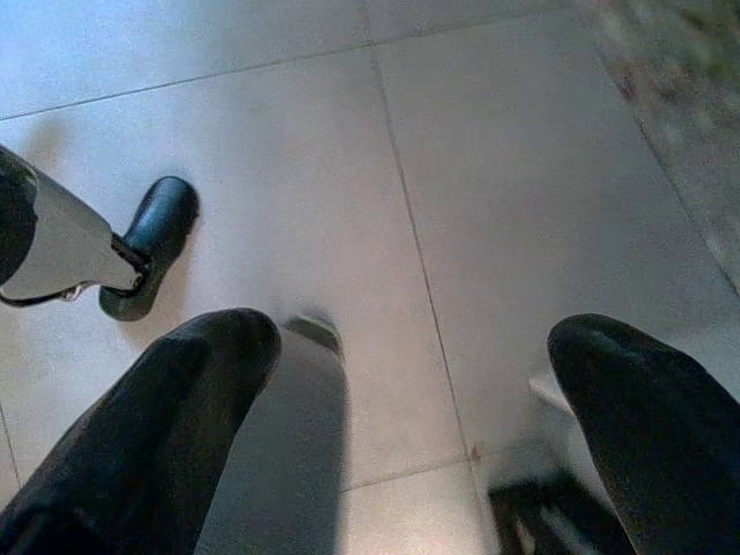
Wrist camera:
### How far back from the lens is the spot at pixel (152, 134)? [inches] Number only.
22.9

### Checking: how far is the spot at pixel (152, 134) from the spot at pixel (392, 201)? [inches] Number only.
12.3

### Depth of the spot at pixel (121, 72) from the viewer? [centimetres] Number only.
57.3

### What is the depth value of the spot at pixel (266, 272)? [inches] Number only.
23.5

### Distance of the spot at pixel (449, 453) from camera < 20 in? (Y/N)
N

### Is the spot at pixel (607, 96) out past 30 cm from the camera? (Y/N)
Y

